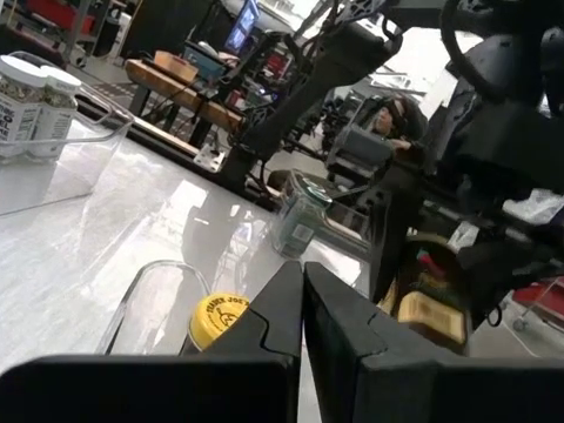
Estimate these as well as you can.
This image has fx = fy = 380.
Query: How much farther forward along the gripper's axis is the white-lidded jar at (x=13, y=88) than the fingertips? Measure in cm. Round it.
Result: 33cm
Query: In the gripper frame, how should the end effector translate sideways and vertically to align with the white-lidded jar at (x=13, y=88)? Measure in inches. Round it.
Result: 11in to the left / 2in up
